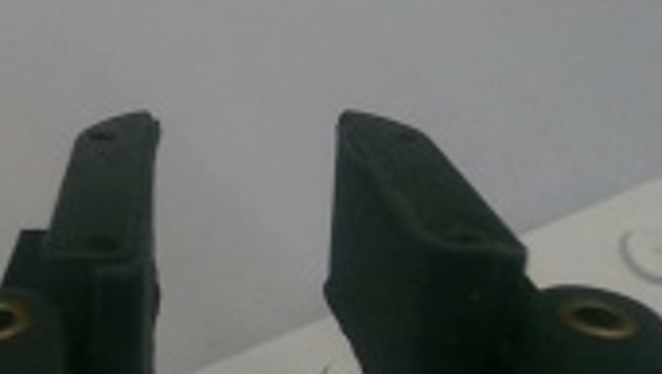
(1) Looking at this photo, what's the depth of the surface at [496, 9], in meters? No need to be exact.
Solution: 0.31 m
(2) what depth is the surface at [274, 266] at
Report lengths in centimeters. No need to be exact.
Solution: 23 cm
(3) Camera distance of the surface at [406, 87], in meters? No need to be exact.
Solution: 0.28 m
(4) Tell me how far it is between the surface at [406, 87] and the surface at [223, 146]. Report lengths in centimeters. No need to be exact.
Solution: 7 cm
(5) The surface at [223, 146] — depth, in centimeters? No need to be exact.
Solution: 25 cm
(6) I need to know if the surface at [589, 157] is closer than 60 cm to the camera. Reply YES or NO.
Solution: YES
